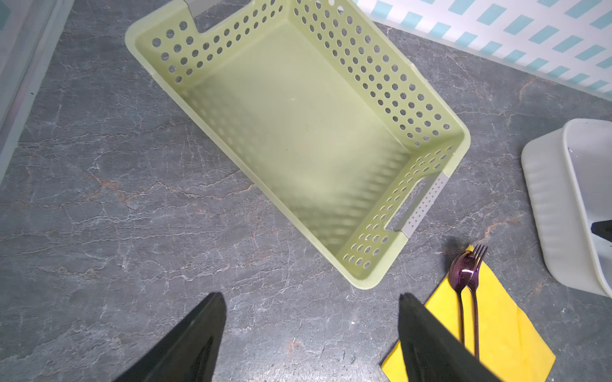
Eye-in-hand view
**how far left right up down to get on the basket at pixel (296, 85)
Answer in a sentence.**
Lining the jaws up with the basket at pixel (296, 85) requires a translation of 15mm left and 70mm up.

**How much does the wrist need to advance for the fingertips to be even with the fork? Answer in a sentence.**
Looking down the gripper's axis, the fingertips are behind the fork by 163mm.

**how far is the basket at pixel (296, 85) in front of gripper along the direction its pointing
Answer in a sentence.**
The approach-axis offset between the TCP and the basket at pixel (296, 85) is 258mm.

